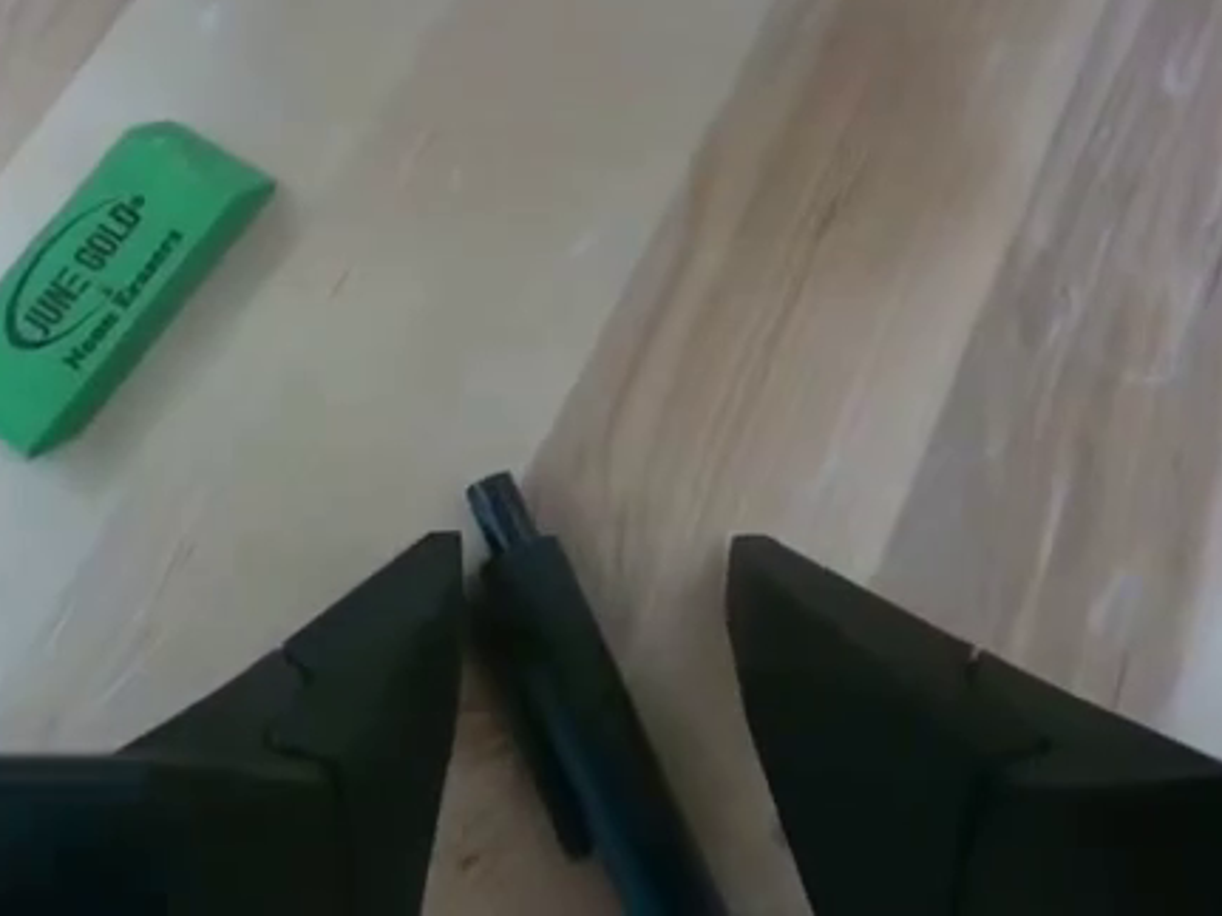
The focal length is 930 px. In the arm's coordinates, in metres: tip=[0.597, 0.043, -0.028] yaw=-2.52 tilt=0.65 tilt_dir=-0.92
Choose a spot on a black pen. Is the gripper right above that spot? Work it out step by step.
Black pen: at (574, 690)
Spot straight below the gripper: (599, 568)
Error right in the picture ≈ -0.005 m
Error up in the picture ≈ -0.014 m
Picture right, in the arm's axes = (cos(yaw), sin(yaw)) = (cos(-2.52), sin(-2.52)) = (-0.813, -0.582)
Picture up, in the arm's axes = (-sin(yaw), cos(yaw)) = (0.582, -0.813)
Move = error right × picture right + error up × picture up = -0.005 × (-0.813, -0.582) + (-0.014) × (0.582, -0.813) = (-0.004, 0.014) m
Goal = tip + move = (0.597, 0.043) + (-0.004, 0.014) = (0.593, 0.057) m
Length of the move = √((-0.004)² + 0.014²) = 0.015 m
Lined up (within 0.02 m)? 0.015 < 0.02, so yes
